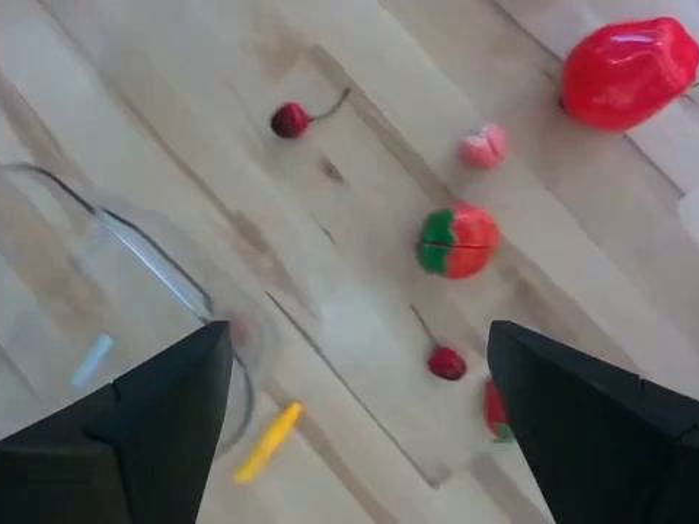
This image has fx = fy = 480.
How far is the cherry from the closed-fingertip point along each camera axis (x right, y down, z forward)? Report x, y, z in cm, measured from the fingertips.
6.1, 4.3, 17.6
